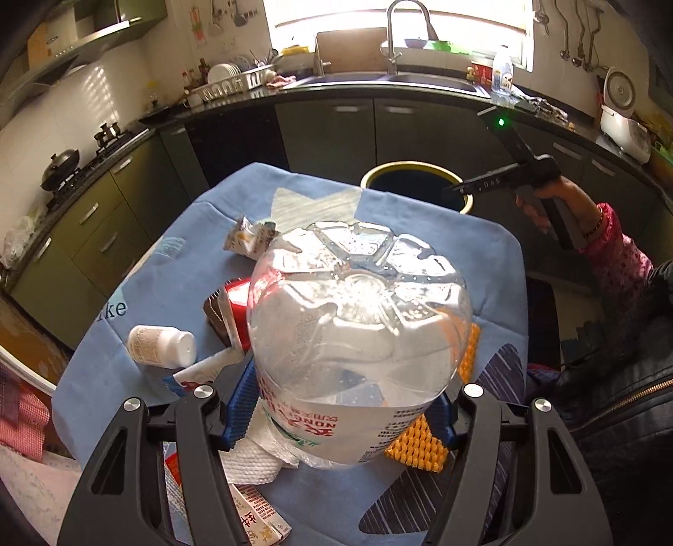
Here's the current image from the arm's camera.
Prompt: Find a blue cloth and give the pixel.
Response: (177,273)

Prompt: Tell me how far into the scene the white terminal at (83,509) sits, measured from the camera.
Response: not found

